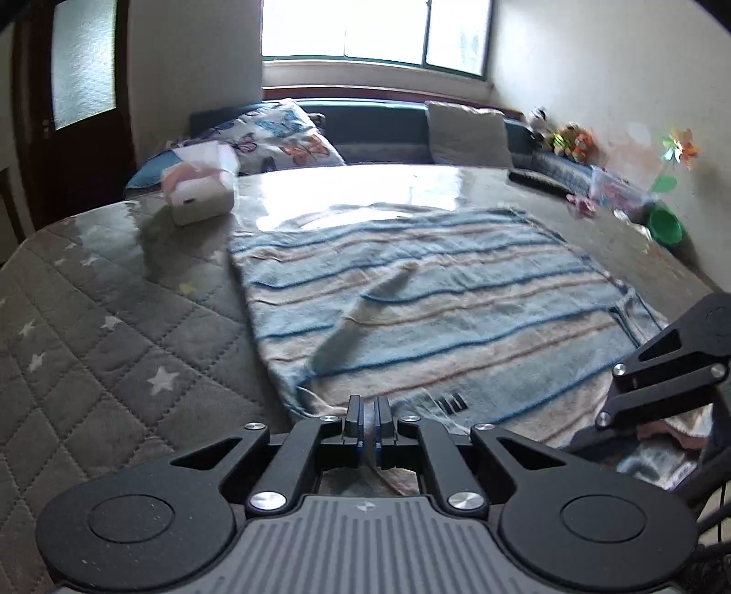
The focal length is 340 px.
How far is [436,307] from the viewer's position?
27.8 centimetres

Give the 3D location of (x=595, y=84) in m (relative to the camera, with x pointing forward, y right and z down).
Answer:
(1.524, 1.607, -1.662)

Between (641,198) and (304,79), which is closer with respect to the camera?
(641,198)

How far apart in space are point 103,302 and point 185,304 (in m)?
0.099

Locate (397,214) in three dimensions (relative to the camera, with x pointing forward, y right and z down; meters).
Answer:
(0.427, 0.039, -0.139)

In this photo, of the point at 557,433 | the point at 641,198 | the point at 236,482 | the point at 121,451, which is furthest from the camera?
the point at 641,198

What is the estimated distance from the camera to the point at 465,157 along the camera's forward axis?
189.2cm

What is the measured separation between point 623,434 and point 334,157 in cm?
161.6

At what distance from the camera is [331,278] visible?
29.9cm

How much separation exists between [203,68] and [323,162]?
0.960m

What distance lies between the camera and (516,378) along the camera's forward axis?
0.217 meters

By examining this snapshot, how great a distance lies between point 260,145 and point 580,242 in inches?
54.29

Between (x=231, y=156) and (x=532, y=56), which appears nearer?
(x=231, y=156)

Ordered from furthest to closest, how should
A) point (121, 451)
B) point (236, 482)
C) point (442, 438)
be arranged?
point (121, 451) → point (442, 438) → point (236, 482)

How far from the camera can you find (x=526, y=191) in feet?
1.971

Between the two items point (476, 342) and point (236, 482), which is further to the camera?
point (476, 342)

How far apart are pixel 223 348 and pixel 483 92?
3.364 metres

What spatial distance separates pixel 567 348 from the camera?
24.4cm

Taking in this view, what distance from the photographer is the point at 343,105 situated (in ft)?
5.359

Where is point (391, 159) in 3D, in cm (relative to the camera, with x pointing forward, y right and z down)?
(188.3, 14.2, -97.0)

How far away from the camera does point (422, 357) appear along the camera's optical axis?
0.229 metres

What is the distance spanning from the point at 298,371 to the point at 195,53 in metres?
2.019

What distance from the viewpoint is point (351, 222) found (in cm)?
39.2
